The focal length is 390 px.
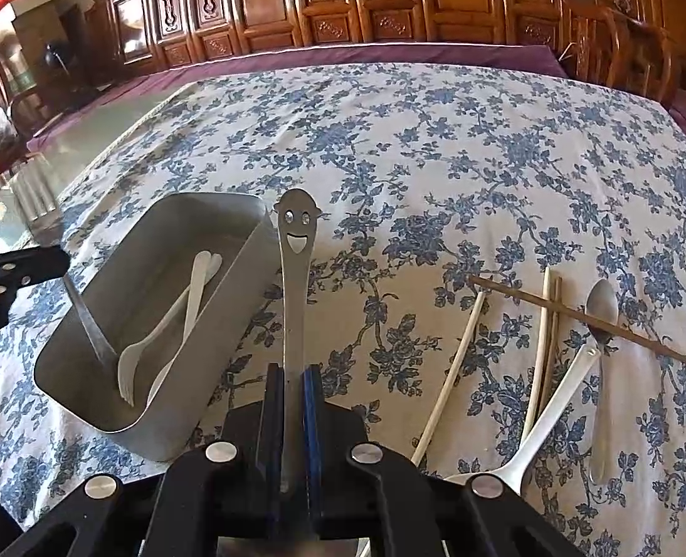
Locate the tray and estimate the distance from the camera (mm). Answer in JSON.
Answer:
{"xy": [232, 292], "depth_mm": 254}

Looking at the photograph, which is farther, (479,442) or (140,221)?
(140,221)

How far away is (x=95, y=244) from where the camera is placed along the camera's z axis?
1.268 ft

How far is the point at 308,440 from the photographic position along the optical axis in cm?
8.6

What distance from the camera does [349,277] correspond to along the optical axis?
0.983 ft

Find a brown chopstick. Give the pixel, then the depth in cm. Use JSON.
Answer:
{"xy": [585, 319], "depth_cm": 23.8}

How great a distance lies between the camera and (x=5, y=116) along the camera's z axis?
4.034 ft

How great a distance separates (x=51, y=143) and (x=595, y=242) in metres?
1.114

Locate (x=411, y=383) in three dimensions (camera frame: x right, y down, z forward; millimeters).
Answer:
(44, 66, 237)

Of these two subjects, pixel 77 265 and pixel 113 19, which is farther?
pixel 113 19

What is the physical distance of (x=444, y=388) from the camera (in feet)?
0.751

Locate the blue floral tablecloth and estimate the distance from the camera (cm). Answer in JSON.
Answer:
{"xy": [452, 161], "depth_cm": 38.5}

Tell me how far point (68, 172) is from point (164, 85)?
0.850 m

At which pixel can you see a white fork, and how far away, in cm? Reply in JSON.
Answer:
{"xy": [131, 359], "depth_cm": 25.2}

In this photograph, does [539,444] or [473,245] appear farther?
[473,245]

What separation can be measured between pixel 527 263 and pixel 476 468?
16.8cm

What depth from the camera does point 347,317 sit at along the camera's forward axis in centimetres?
27.6

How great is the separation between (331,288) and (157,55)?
1.718 metres

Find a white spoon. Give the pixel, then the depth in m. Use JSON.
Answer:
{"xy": [546, 418], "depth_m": 0.185}

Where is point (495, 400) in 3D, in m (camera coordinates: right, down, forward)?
(0.097, 0.075, 0.220)

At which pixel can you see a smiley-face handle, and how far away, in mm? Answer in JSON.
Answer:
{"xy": [296, 261], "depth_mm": 133}

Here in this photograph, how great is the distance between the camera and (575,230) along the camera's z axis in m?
0.304

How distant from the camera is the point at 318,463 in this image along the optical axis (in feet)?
0.256
